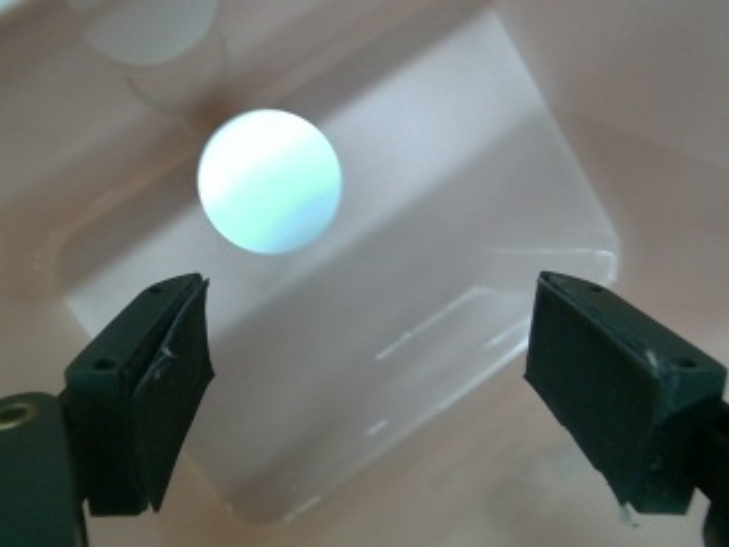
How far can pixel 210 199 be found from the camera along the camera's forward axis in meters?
0.130

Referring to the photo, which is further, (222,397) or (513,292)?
(513,292)

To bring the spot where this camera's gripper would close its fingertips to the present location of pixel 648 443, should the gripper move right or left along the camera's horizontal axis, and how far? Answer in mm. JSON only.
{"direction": "right", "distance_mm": 40}

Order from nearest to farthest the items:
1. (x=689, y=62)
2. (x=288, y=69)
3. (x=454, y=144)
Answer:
(x=689, y=62), (x=288, y=69), (x=454, y=144)

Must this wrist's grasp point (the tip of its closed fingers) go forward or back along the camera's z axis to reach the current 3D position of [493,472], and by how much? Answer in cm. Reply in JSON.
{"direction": "forward", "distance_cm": 5.9}

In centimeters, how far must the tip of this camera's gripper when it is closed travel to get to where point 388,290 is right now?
9.1

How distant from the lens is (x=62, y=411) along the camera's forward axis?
0.200 feet

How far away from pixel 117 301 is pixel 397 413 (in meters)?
0.121

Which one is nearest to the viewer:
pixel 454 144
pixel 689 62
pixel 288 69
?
pixel 689 62

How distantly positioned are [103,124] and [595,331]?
157mm

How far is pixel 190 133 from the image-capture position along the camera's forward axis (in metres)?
0.178

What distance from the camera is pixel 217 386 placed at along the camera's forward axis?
19.1cm

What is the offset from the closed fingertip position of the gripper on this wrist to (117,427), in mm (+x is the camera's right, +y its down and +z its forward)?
(-33, 13, -50)

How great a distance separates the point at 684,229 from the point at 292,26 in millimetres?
164

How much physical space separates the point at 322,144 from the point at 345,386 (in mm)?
107

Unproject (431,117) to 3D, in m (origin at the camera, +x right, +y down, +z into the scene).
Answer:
(0.026, -0.062, 0.201)

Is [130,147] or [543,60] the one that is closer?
[130,147]

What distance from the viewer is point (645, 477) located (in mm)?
73

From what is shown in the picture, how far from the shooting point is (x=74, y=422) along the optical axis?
63 mm

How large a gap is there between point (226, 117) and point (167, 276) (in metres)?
0.064

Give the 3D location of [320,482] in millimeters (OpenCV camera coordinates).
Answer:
(-19, 87, 206)

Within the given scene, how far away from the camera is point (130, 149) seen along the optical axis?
0.173 m

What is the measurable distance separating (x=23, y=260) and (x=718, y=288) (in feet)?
0.805

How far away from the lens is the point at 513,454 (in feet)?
0.576

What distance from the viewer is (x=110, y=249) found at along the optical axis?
17.5 cm

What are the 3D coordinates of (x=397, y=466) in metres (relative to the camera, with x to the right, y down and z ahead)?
(0.013, 0.080, 0.207)

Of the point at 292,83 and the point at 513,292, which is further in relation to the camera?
the point at 513,292
